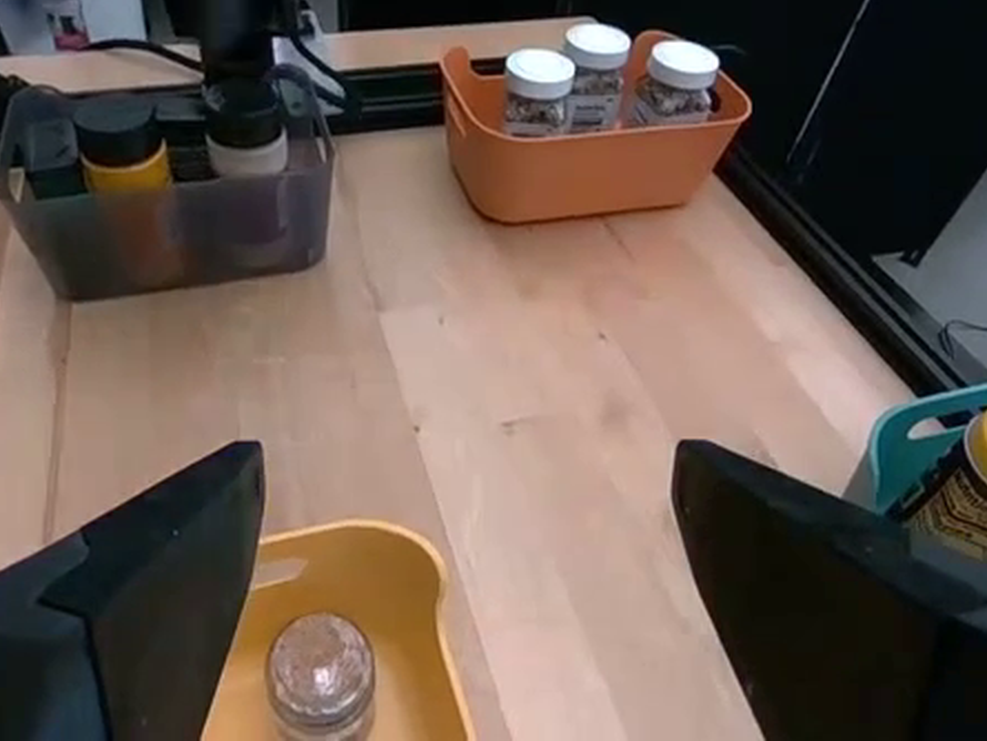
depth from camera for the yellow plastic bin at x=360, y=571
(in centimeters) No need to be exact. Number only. 28
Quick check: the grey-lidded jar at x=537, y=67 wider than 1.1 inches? Yes.
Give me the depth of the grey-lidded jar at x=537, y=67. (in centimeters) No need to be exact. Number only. 47
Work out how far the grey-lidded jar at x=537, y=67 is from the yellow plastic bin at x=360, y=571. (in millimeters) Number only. 341
